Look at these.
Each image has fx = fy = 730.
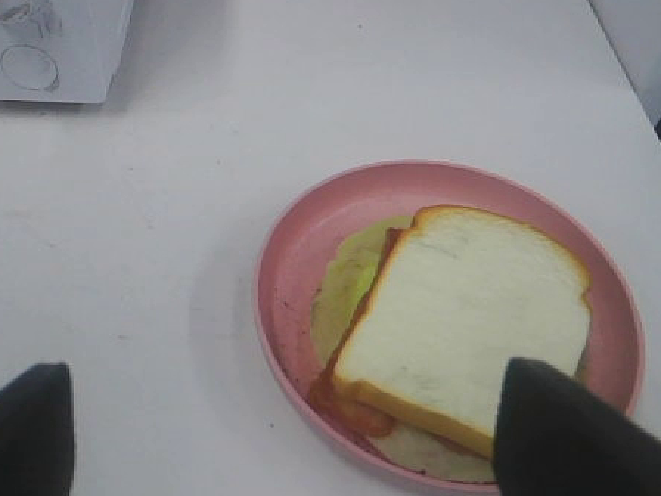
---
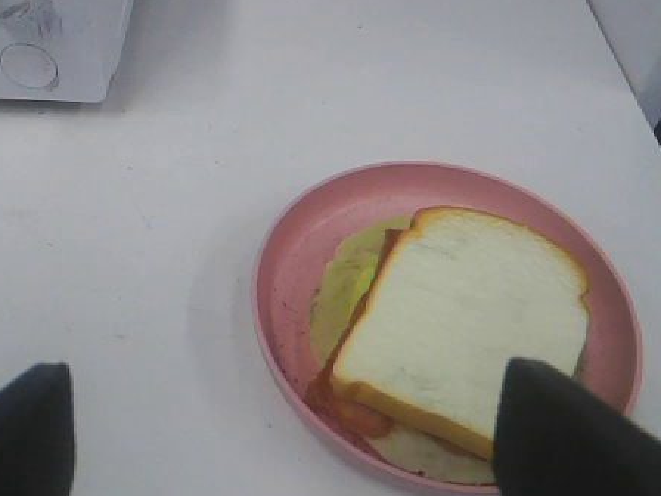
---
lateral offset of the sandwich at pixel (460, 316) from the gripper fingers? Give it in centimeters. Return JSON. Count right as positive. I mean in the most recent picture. {"right_cm": 9.2}
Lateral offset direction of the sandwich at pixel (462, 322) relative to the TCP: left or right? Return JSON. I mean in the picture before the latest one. {"result": "right"}
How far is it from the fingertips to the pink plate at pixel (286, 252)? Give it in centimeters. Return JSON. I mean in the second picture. {"result_cm": 31.1}
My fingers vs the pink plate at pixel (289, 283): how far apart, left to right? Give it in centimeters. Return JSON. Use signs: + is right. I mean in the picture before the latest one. {"right_cm": 0.8}
